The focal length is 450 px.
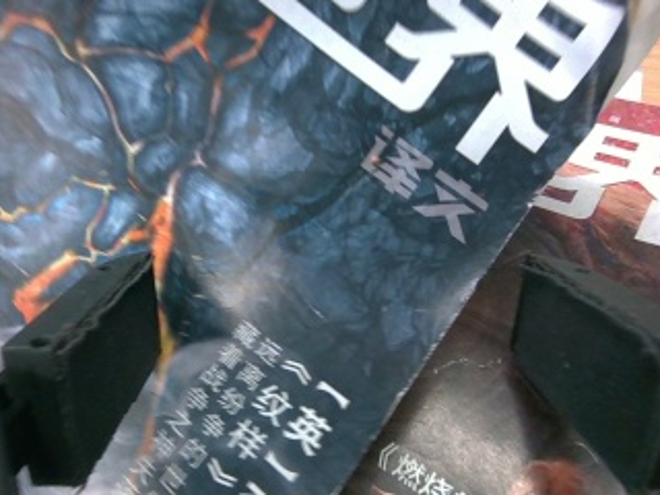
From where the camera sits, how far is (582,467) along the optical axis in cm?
9.1

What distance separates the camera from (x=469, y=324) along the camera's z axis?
110mm

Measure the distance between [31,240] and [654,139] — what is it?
0.176 m

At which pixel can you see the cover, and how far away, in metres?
(275, 207), 0.103 metres

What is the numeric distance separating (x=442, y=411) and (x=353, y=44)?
82 millimetres

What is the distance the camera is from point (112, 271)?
0.266ft

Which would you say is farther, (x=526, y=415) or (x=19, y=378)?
(x=526, y=415)

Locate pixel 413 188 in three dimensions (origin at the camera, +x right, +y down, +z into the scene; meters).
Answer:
(0.018, -0.013, 0.099)

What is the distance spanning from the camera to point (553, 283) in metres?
0.080

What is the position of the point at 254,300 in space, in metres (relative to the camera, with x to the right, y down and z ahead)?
(-0.018, 0.012, 0.103)

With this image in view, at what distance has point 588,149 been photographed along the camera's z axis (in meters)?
0.140

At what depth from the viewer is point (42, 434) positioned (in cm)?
6.0

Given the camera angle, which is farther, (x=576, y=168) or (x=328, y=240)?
(x=576, y=168)

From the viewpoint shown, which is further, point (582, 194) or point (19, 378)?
point (582, 194)

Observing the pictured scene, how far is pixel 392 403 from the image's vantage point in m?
0.095

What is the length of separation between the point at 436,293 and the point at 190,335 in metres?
0.055

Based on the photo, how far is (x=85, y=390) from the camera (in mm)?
63

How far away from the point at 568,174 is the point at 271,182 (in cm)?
8.9
